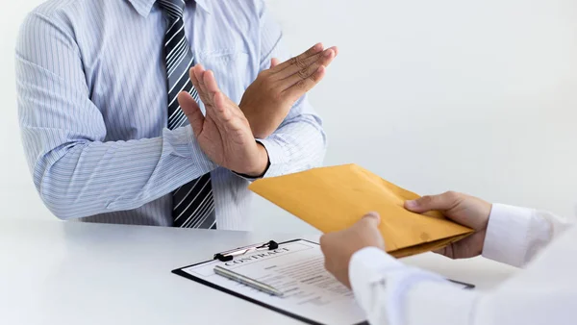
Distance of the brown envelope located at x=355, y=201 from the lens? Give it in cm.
About 126.3 cm.
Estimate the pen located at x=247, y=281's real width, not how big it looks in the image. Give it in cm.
1.1 cm wide.
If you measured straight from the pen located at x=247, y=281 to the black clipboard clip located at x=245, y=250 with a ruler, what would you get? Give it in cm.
Somewhere around 12.8 cm.
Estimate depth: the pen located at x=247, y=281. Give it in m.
I'd estimate 1.248 m.
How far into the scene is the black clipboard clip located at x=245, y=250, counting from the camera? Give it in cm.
137.2 cm, roughly.
